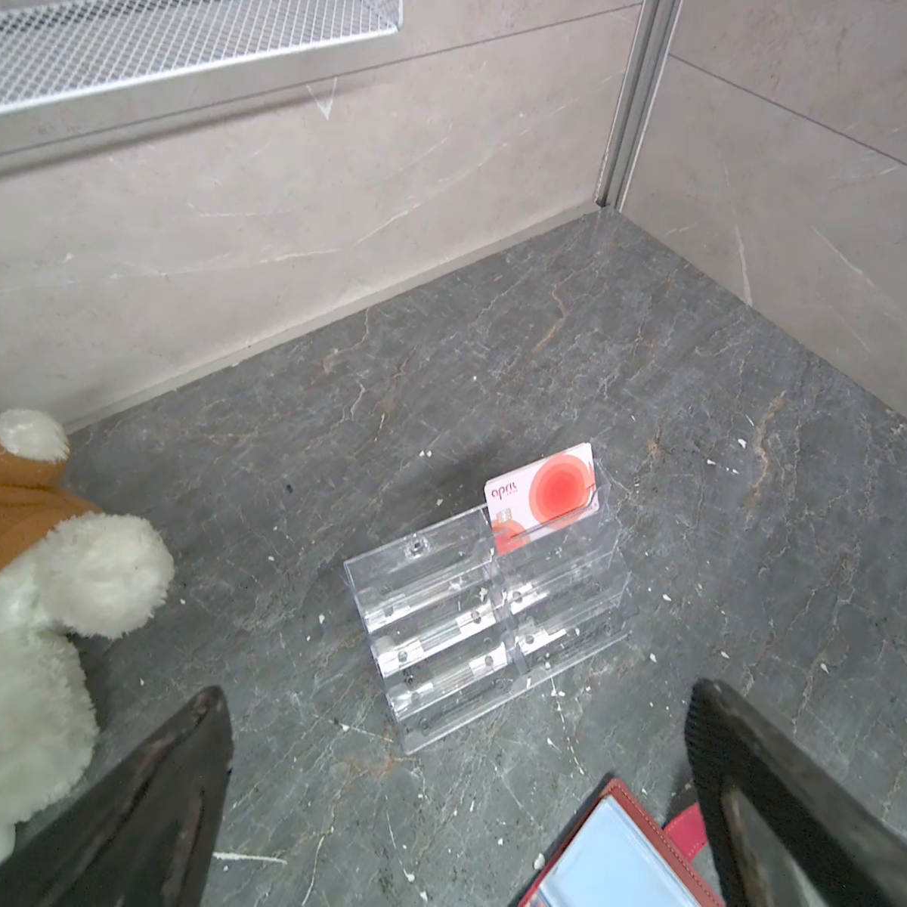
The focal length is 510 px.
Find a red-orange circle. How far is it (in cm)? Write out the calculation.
Position in the image: (563, 480)
Edges: (529, 499), (589, 472)
Size in the image = √((589 - 529)² + (499 - 472)²) = 66 px
Real size ≈ 5.1 cm
Depth = focal length · real size / size in the image = 510 · 5.1 / 66 = 39.4 cm
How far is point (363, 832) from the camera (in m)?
0.33
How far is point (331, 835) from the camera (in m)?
0.33
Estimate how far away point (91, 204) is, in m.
0.42
